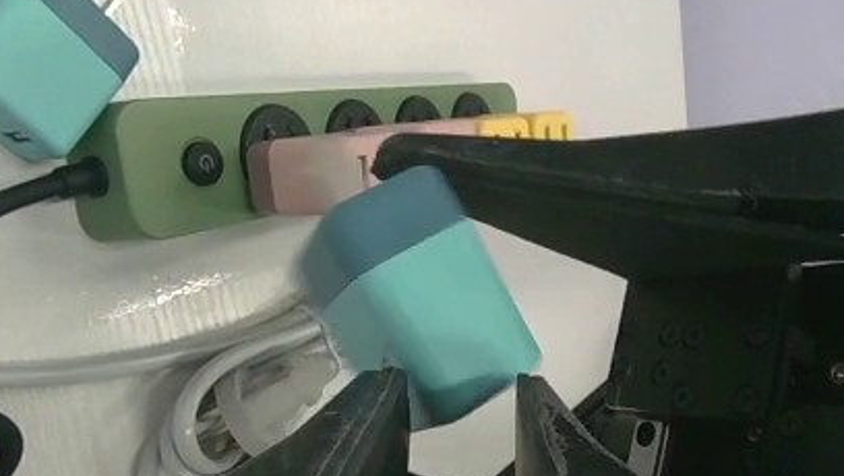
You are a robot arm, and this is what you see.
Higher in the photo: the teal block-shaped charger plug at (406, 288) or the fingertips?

The teal block-shaped charger plug at (406, 288) is higher in the photo.

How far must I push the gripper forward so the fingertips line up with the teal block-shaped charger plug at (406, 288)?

Approx. 0.5 inches.

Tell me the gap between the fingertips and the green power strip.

I estimate 6.5 inches.

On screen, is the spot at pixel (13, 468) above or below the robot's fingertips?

The spot at pixel (13, 468) appears below the robot's fingertips in the photo.

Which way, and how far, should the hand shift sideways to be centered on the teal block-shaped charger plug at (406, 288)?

0.4 inches to the left, approximately.

